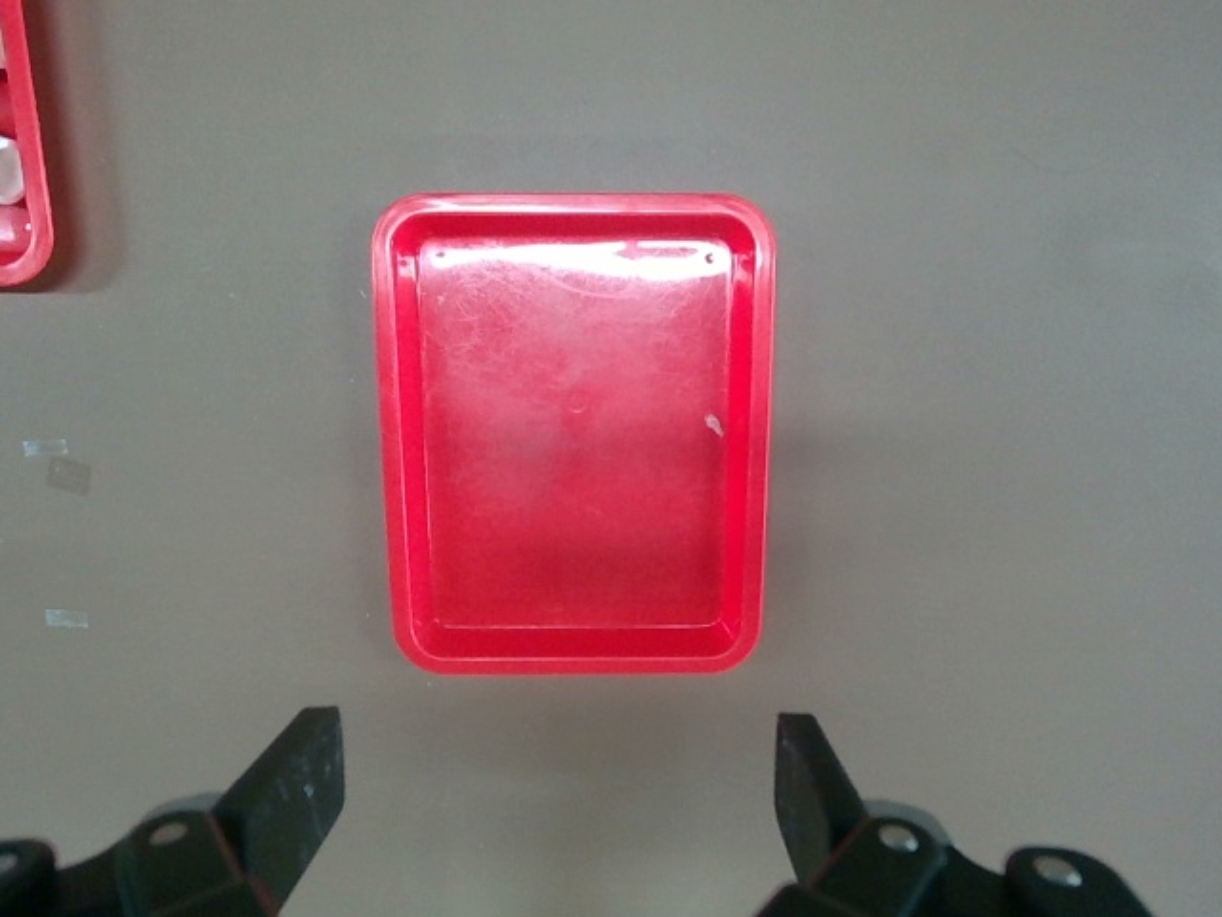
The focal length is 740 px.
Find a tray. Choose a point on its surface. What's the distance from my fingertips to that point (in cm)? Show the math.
Where the fingertips would meet: at (567, 730), depth ~ 16.4 cm
Tray: at (575, 342), depth ~ 51.9 cm
Forward = object depth - fingertip depth = 51.9 - 16.4 = 35.5 cm
Right of the fingertips ~ -1.7 cm
Down from the fingertips ~ -14.3 cm
Total distance = sqrt(forward**2 + right**2 + down**2) = sqrt(35.5**2 + (-1.7)**2 + (-14.3)**2) = 38.3 cm
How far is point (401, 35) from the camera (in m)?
0.484
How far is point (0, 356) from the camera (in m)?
0.521
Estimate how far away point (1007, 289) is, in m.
0.516
